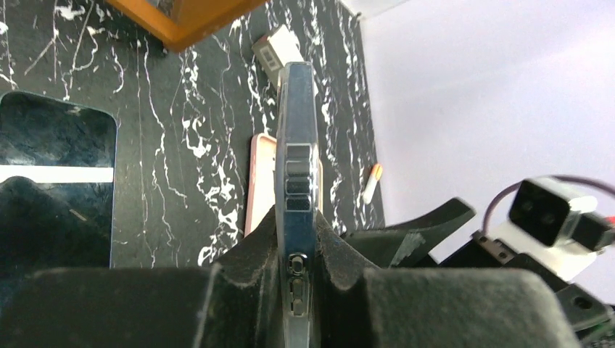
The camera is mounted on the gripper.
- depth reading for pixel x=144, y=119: 28 cm
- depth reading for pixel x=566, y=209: 21 cm
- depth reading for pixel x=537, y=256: 23 cm
